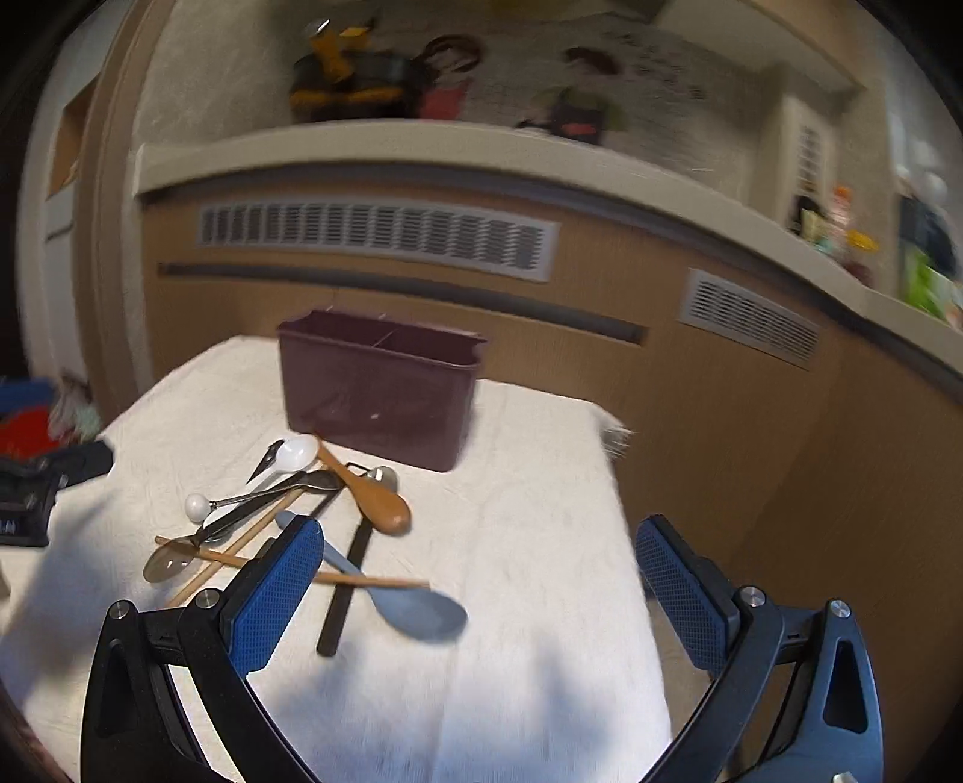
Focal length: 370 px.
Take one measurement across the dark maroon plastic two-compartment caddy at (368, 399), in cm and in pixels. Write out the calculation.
True size ≈ 13.1 cm
Opposite edges: (358, 450), (385, 317)
Apparent size = √((385 − 358)² + (450 − 317)²) = 136 px
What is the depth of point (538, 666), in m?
0.180
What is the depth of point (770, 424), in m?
0.496
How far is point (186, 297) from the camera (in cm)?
50.8
